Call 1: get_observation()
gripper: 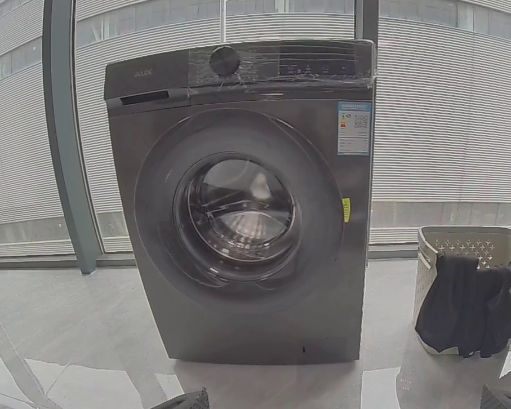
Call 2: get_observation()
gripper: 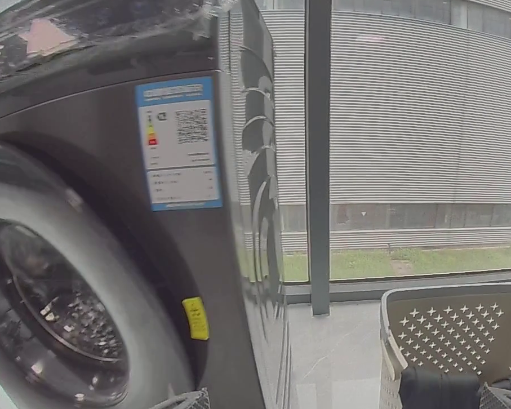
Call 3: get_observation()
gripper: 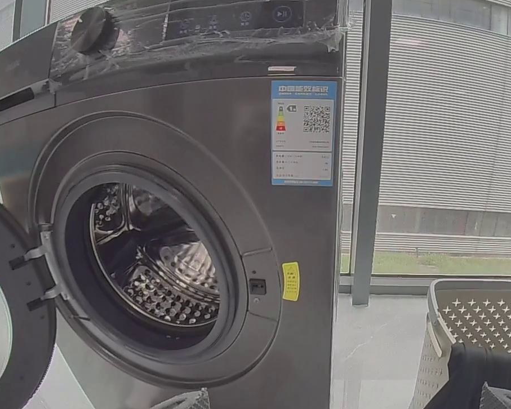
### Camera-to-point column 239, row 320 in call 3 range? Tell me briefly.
About 398 mm.

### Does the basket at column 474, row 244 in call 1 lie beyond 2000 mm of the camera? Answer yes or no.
no

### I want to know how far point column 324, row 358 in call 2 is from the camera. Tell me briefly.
Maybe 790 mm.

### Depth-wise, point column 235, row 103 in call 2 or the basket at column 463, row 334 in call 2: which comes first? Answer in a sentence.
Point column 235, row 103 in call 2 is closer.

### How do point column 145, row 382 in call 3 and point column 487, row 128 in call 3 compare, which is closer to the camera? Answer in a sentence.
The closer one is point column 145, row 382 in call 3.

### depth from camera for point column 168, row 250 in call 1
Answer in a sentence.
The depth is 715 mm.

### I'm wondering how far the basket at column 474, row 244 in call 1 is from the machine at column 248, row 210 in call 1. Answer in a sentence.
I'd say 756 mm.

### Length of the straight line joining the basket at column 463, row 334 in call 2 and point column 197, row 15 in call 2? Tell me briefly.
Looks like 724 mm.

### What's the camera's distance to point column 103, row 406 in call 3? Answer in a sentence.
Point column 103, row 406 in call 3 sits about 596 mm away.

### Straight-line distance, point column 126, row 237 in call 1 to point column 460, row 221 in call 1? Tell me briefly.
approx 1850 mm

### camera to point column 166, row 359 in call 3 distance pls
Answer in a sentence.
I'd say 461 mm.

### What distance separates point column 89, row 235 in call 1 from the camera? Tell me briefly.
Approximately 1599 mm.

